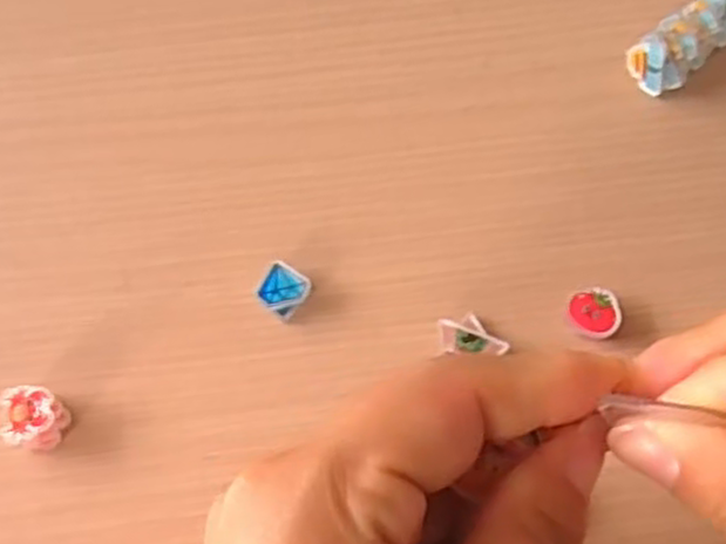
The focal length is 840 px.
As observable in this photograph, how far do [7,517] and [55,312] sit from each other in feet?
0.184

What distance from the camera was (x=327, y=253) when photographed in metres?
0.243

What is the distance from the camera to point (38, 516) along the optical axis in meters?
0.218

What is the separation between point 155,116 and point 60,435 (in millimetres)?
102

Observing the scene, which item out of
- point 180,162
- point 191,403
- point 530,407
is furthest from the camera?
point 180,162

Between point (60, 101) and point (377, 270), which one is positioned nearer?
point (377, 270)

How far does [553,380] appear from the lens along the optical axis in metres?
0.154

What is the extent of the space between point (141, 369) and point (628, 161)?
15.5 cm

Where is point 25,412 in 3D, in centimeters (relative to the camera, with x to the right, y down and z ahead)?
(-8.6, 3.6, 21.7)

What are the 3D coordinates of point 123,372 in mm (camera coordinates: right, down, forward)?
(-66, 28, 233)

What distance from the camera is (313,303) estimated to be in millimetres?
238

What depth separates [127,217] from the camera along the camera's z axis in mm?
250

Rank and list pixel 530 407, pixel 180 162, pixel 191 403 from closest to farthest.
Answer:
pixel 530 407
pixel 191 403
pixel 180 162

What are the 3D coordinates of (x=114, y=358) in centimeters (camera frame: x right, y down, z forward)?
(-6.9, 2.4, 23.4)

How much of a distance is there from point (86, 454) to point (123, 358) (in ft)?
0.090

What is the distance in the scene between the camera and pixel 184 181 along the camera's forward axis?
0.837ft

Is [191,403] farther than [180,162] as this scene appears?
No

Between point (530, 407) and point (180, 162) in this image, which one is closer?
point (530, 407)

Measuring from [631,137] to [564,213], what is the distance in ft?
0.116

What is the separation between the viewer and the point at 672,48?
0.254 metres

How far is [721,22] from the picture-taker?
260 mm

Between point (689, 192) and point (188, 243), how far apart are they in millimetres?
148

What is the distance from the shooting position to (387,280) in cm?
23.9
